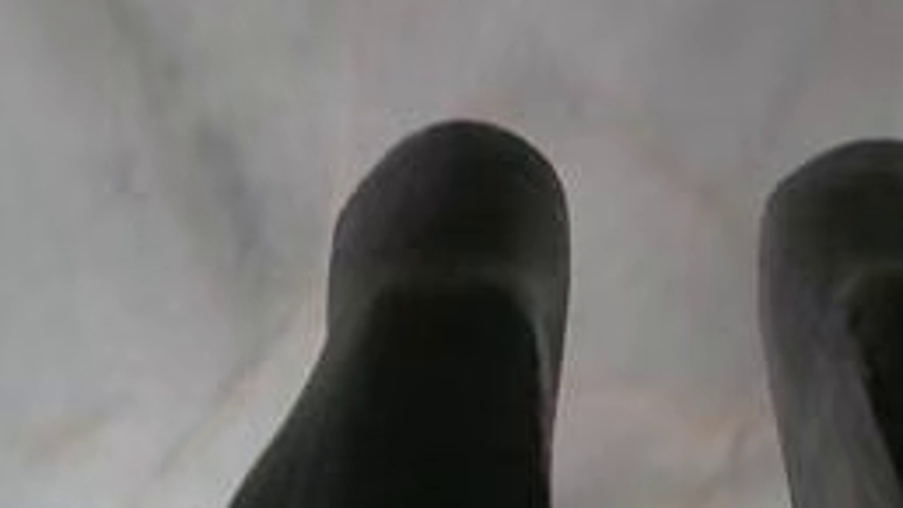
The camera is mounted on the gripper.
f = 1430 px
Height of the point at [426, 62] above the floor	0.000 metres
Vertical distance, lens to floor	0.615 metres
